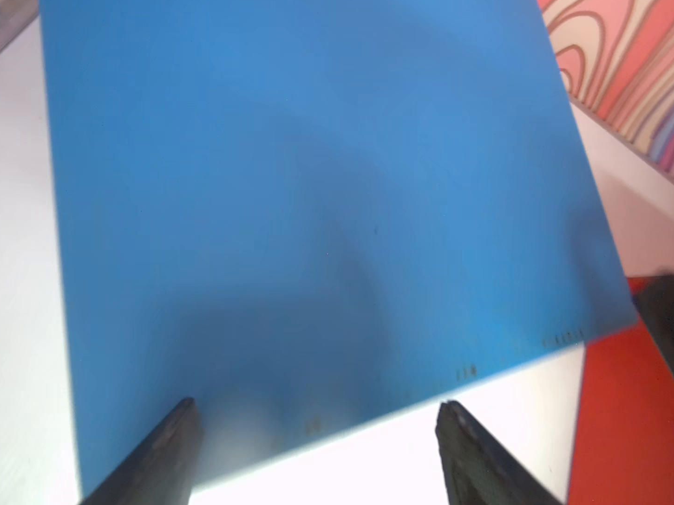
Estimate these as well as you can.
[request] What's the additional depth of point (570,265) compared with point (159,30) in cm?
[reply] 5.9 cm
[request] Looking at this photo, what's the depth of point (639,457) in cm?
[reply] 25.9 cm
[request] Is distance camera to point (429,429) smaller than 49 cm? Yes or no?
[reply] yes
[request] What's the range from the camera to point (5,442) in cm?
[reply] 16.5 cm
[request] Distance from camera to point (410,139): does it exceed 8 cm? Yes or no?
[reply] yes
